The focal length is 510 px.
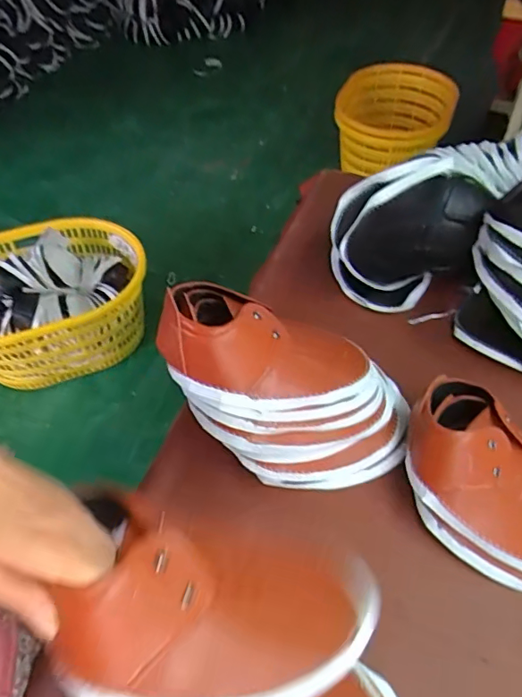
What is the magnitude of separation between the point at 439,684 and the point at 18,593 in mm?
405

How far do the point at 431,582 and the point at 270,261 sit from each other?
0.54m

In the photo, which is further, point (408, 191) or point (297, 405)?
point (408, 191)

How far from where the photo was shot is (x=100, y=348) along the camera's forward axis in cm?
155.5

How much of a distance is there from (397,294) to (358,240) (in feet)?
0.42

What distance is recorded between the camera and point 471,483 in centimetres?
53.0

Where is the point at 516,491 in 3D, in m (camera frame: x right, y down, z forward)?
(0.283, 0.159, 0.542)

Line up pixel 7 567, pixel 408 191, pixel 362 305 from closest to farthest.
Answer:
pixel 7 567
pixel 408 191
pixel 362 305

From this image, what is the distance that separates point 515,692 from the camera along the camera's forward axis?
46.4 centimetres

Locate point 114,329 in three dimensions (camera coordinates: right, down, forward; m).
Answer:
(-0.434, -0.053, 1.535)

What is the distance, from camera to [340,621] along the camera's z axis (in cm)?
36.1

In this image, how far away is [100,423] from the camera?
1.53 m

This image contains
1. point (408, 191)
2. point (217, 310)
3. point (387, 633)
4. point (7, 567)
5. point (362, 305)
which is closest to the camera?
point (7, 567)

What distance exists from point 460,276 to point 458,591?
465 millimetres

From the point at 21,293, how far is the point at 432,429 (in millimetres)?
1226

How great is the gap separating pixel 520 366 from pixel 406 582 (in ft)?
1.22

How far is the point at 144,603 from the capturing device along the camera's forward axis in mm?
322

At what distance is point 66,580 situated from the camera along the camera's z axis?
30.6 cm

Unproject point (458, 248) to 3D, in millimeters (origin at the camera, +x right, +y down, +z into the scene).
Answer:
(290, -146, 746)

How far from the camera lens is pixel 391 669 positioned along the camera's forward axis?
1.573 ft

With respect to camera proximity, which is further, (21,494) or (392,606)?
(392,606)

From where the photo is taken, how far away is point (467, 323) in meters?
0.78

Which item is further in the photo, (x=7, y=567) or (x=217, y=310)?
(x=217, y=310)
